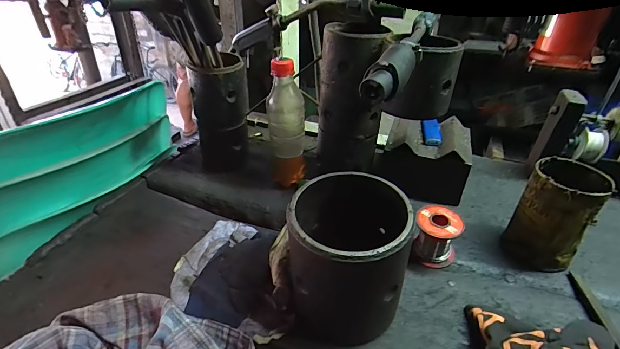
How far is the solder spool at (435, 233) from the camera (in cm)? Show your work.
Edges: (438, 205), (438, 268)
Real span ≈ 7.5 cm
Span in pixels = 268 - 205 = 63 px
Focal length ≈ 340 px
Distance from the camera = focal length · real span / span in pixels = 340 · 7.5 / 63 = 40.5 cm
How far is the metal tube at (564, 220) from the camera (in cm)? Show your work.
Edges: (582, 162), (529, 267)
Real span ≈ 13.8 cm
Span in pixels = √((582 - 529)² + (267 - 162)²) = 118 px
Distance from the camera = focal length · real span / span in pixels = 340 · 13.8 / 118 = 39.8 cm
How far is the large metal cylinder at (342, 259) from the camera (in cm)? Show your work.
Edges: (351, 171), (351, 346)
Real span ≈ 17.1 cm
Span in pixels = 346 - 171 = 175 px
Distance from the camera = focal length · real span / span in pixels = 340 · 17.1 / 175 = 33.2 cm
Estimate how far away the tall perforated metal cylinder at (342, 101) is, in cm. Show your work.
Edges: (358, 23), (343, 171)
Real span ≈ 21.3 cm
Span in pixels = √((358 - 343)² + (171 - 23)²) = 149 px
Distance from the camera = focal length · real span / span in pixels = 340 · 21.3 / 149 = 48.6 cm
